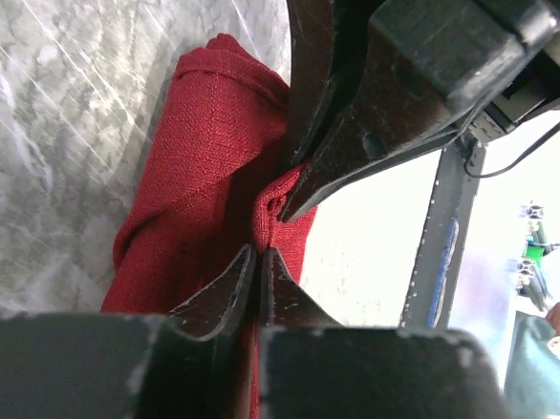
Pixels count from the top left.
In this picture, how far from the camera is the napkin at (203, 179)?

13.6 cm

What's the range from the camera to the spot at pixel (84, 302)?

13.2 cm

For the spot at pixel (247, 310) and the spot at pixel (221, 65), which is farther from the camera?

The spot at pixel (221, 65)

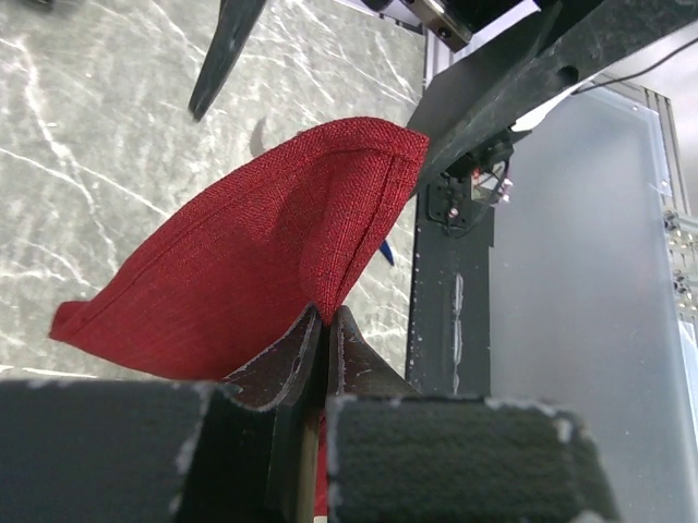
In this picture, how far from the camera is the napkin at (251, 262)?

16.2 cm

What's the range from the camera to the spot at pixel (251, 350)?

18.8 cm

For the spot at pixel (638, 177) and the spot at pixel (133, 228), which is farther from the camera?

The spot at pixel (638, 177)

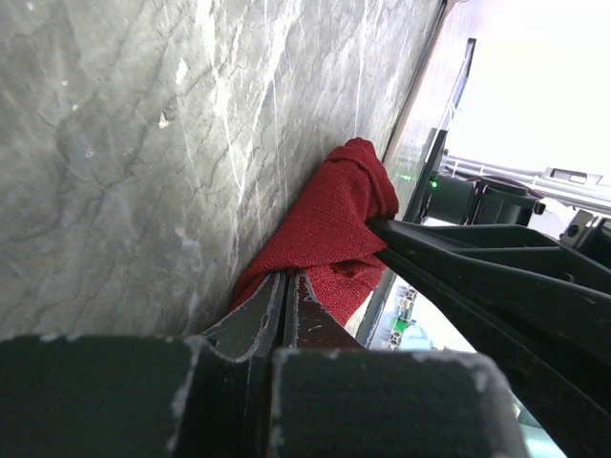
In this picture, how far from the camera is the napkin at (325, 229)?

14.6 cm

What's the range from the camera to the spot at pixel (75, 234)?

7.0 cm

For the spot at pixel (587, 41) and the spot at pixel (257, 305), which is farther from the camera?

The spot at pixel (587, 41)

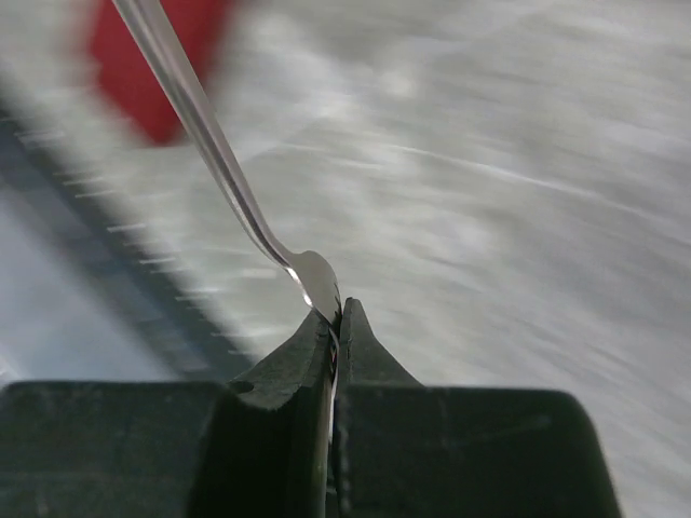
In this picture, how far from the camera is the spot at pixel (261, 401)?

4.4 cm

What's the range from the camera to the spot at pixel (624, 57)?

16.1 cm

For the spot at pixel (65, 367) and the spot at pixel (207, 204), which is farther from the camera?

The spot at pixel (65, 367)

